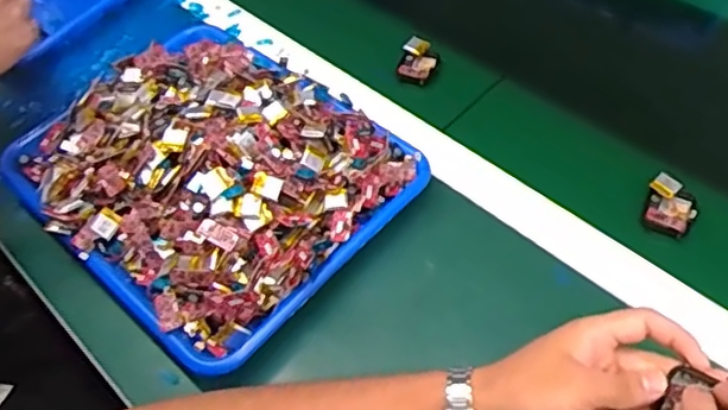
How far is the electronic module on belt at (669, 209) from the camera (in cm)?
56.7
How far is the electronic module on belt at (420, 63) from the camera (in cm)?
70.7
